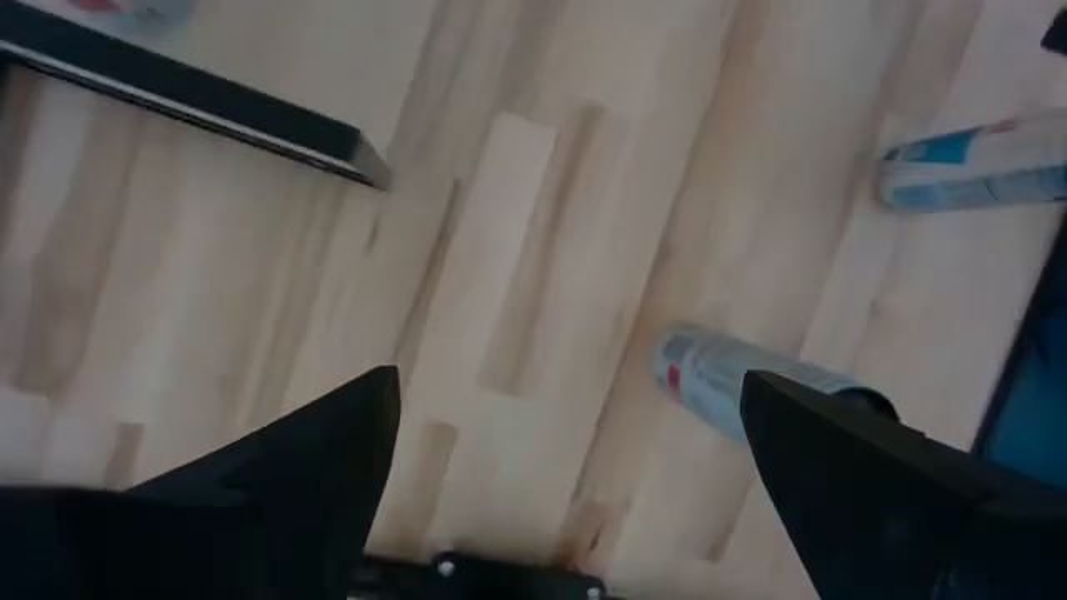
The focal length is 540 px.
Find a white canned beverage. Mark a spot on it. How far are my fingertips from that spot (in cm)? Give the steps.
Where the fingertips would meet: at (587, 399), depth ≈ 11.0 cm
White canned beverage: at (994, 165), depth ≈ 32.7 cm
Forward = object depth − fingertip depth = 32.7 − 11.0 = 21.7 cm
Right of the fingertips ≈ 27.0 cm
Down from the fingertips ≈ -10.5 cm
Straight-line distance = √(forward² + right² + down²) = √(21.7² + 27.0² + (-10.5)²) = 36.2 cm
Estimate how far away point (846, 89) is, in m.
0.39
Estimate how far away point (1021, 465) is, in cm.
47.6
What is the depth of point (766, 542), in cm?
42.8
